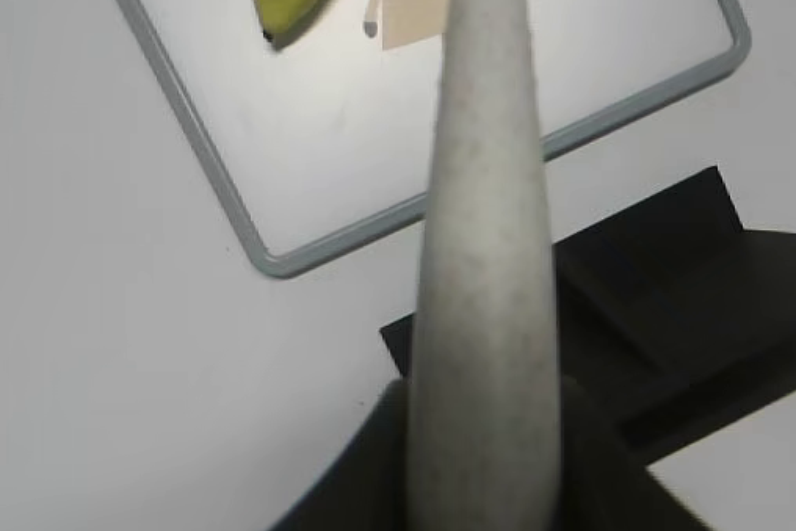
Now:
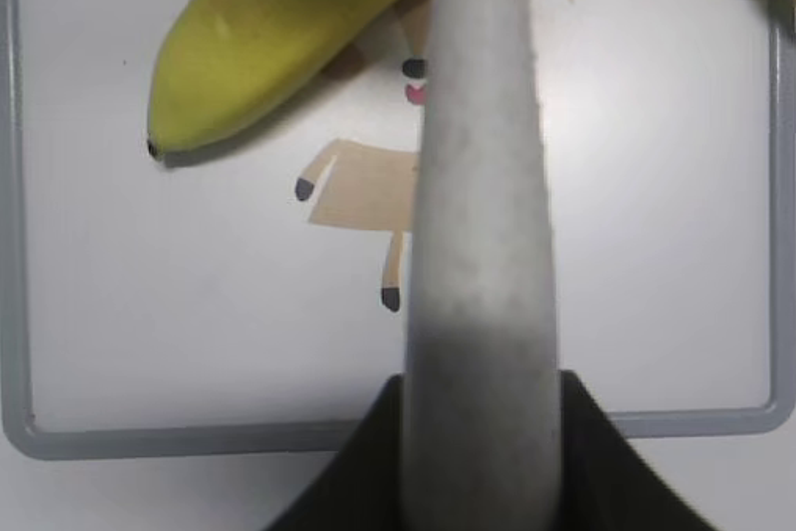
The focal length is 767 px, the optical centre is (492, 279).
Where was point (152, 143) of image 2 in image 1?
[266, 31]
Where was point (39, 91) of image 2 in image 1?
[173, 34]
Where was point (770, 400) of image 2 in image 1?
[733, 41]
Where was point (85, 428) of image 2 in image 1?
[302, 245]
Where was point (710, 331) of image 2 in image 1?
[676, 12]
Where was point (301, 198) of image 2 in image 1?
[371, 36]
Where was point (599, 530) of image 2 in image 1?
on the gripper
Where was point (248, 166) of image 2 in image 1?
[328, 28]
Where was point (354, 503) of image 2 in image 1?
on the gripper
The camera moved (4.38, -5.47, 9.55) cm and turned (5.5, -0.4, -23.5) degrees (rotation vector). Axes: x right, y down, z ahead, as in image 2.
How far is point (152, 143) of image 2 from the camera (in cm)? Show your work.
Match in image 1: (266, 31)
Lens distortion: small
Corrected for the turn = (266, 31) rotated by (-5.5, 0.4, 23.5) degrees = (378, 43)
Parallax in x = 378 - 152 = 226 px
Pixels from centre = 378 - 492 = -114 px
Depth = (focal length · move right - pixels from centre · move ahead) / parallax = (767 · 4.38 - (-114) · 9.55) / 226 = (3359.46 - (-1088.7)) / 226 = 4448.16 / 226 = 19.7 cm
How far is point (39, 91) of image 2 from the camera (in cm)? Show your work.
Match in image 1: (173, 34)
Lens distortion: small
Corrected for the turn = (173, 34) rotated by (-5.5, 0.4, 23.5) degrees = (294, 11)
Parallax in x = 294 - 39 = 255 px
Pixels from centre = 294 - 492 = -198 px
Depth = (focal length · move right - pixels from centre · move ahead) / parallax = (767 · 4.38 - (-198) · 9.55) / 255 = (3359.46 - (-1890.9)) / 255 = 5250.36 / 255 = 20.6 cm
